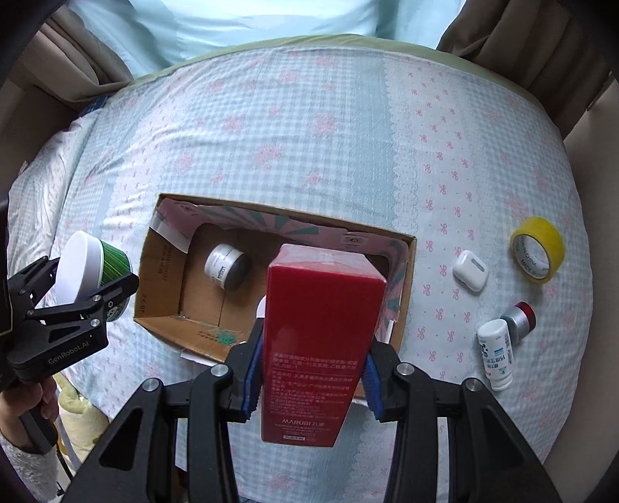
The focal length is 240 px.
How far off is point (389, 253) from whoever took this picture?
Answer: around 28.1 cm
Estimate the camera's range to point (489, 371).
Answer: around 24.5 cm
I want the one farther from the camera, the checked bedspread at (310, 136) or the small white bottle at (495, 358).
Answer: the checked bedspread
